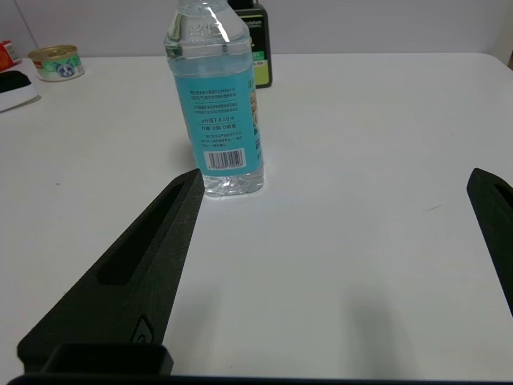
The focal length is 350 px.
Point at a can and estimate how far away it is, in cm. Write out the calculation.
Pixel: (56, 62)
Edge pixels: (51, 46), (61, 81)
Apparent span = √((61 - 51)² + (81 - 46)²) = 36 px
Actual span ≈ 5.5 cm
Distance = focal length × actual span / apparent span = 350 × 5.5 / 36 = 53.5 cm
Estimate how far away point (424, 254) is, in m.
0.269
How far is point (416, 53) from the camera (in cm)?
60.6
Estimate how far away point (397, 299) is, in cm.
23.9
